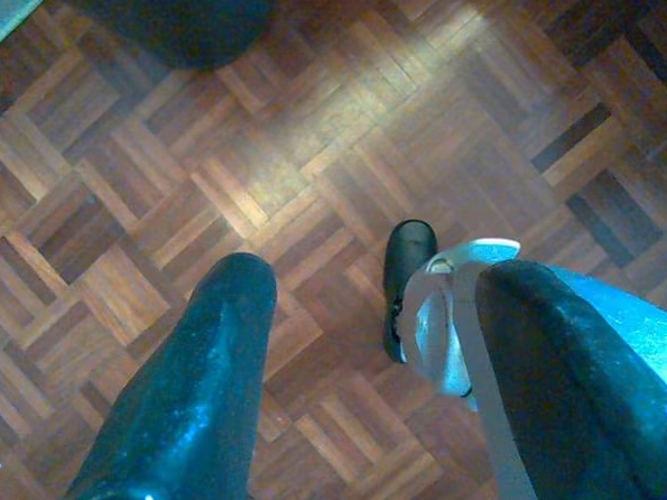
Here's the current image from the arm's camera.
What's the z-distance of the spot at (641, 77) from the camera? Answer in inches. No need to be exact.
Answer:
about 24 in
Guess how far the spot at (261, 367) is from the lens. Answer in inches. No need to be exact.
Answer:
about 3 in
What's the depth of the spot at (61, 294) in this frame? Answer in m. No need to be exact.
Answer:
about 0.68 m
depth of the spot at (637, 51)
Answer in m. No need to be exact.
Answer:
about 0.61 m
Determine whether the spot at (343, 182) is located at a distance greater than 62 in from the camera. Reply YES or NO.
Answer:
NO
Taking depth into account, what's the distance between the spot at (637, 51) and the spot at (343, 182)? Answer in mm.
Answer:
about 447 mm
